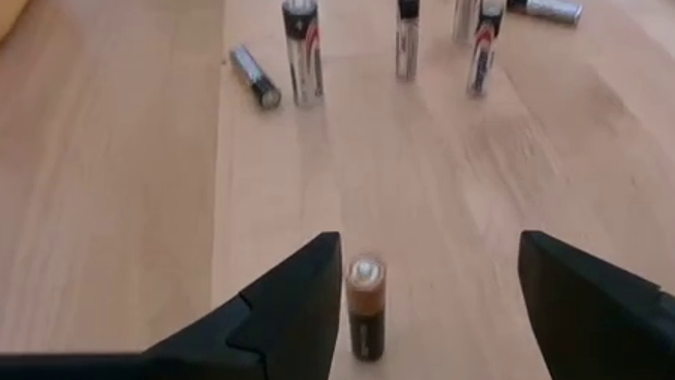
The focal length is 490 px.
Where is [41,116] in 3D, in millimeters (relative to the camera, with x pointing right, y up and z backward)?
(-133, 34, -231)

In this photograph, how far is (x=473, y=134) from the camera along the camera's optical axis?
0.206 metres

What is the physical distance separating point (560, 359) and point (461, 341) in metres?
0.065

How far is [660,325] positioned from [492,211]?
0.117 metres

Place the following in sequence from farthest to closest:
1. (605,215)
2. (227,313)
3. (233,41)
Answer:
(233,41)
(605,215)
(227,313)

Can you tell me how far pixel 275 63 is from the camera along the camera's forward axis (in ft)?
0.819

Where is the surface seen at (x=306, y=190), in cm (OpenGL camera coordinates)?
(-1.1, 0.0, -19.1)

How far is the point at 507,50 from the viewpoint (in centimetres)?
24.9

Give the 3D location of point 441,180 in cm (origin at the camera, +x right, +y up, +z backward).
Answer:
(4.2, 0.4, -19.0)

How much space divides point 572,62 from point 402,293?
0.535ft

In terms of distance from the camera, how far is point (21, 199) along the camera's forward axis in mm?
197

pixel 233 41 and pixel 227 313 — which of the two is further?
pixel 233 41

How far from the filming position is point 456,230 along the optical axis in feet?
0.569

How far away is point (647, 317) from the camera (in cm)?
6.4

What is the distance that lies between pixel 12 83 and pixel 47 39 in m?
0.040

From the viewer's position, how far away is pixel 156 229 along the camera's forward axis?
7.20 inches

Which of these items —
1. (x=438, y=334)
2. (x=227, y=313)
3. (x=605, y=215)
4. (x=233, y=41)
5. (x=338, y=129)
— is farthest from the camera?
(x=233, y=41)

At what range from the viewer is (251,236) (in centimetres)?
17.8

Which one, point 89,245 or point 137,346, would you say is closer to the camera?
point 137,346

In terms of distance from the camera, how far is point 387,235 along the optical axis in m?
0.174

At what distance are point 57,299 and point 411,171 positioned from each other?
0.425 feet

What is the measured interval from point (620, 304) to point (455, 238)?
103 millimetres

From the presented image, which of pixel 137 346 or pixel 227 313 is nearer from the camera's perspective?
pixel 227 313
